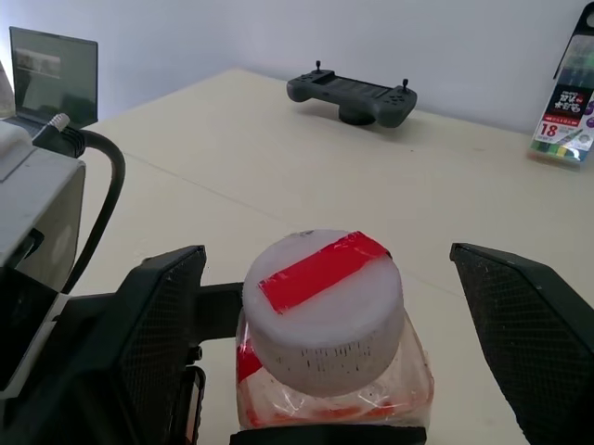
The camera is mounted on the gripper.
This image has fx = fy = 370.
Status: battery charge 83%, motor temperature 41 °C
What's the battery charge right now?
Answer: 83%
How far is pixel [437, 112] to the bottle seen at [325, 342]? Roughly is fine. Tell me briefly.
Answer: That's roughly 64 cm.
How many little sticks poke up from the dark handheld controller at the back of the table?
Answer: There are two little sticks poking up from it.
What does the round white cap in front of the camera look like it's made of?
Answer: White plastic
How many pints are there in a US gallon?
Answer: There are eight pints in a US gallon.
Could you estimate how far pixel [310, 293] is from the camera? Roughly is fine. Tell me briefly.
Answer: Depth: 8 cm.
How far does pixel [319, 351] sit from pixel [213, 172]? Roughly is fine. Tell me briefly.
Answer: I'd say 43 cm.
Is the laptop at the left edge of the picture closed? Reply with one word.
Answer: No
